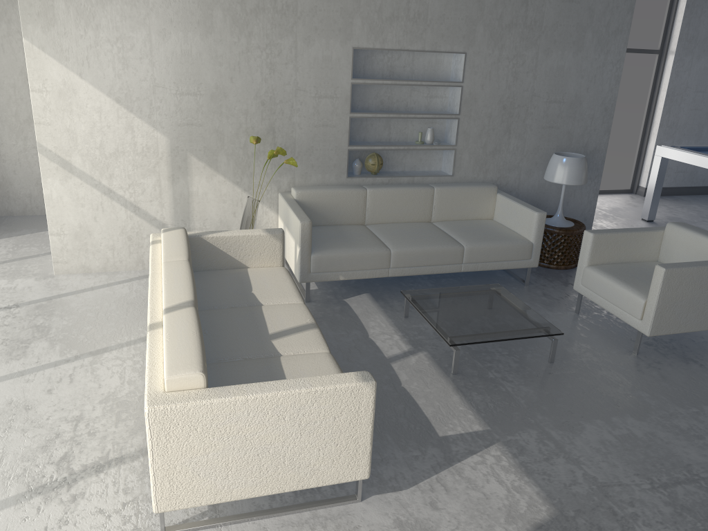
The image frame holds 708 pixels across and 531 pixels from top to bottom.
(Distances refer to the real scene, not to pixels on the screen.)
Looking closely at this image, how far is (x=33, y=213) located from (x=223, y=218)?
2.34 m

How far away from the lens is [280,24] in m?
4.35

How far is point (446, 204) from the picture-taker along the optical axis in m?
4.97

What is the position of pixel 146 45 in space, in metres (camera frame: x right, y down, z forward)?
(-1.41, -1.49, 4.15)

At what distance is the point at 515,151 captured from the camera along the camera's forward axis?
17.2ft

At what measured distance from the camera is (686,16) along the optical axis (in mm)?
7127

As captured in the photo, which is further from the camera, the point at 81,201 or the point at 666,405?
the point at 81,201

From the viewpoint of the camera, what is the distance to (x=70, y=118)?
4.18 metres

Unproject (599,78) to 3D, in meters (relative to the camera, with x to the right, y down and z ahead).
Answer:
(2.09, -1.60, 5.23)

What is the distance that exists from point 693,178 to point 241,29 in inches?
252

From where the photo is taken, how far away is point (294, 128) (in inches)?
183

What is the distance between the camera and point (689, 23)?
7167 millimetres

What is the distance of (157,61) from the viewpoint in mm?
4209

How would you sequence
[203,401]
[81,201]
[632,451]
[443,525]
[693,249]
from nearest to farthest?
[203,401] → [443,525] → [632,451] → [693,249] → [81,201]

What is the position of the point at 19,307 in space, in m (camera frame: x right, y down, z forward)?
(-2.17, 0.27, 3.98)

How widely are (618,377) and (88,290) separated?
11.4ft

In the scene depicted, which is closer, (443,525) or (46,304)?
(443,525)

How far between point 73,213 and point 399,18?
110 inches

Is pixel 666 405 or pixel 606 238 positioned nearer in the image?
pixel 666 405

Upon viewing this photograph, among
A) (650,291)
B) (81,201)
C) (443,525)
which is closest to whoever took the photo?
(443,525)

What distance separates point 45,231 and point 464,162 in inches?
146

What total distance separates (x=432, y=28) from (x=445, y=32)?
0.11 meters

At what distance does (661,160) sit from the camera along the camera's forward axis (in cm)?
646
